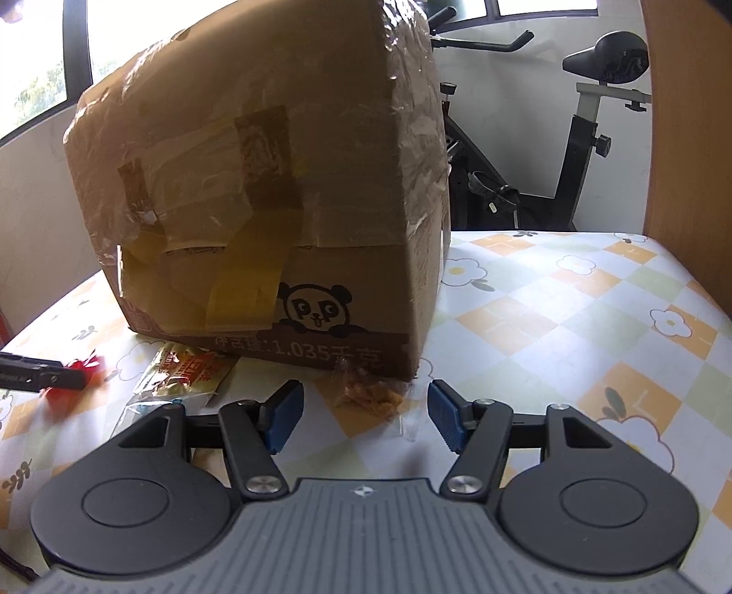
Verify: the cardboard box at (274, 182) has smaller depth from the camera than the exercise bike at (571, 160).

Yes

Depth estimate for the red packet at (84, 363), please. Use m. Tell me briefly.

That's 0.234 meters.

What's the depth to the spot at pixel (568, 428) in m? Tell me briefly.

I'd estimate 0.076 meters.

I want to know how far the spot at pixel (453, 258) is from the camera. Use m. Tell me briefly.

The camera is 0.330 meters from the spot at pixel (453, 258).

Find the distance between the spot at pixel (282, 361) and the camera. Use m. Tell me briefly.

Close to 0.225 meters.

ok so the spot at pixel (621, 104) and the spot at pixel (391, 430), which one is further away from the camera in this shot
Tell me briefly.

It would be the spot at pixel (621, 104).

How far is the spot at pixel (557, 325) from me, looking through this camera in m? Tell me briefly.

Roughly 0.218 meters.

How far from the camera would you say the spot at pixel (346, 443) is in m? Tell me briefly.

The camera is 0.166 meters from the spot at pixel (346, 443).

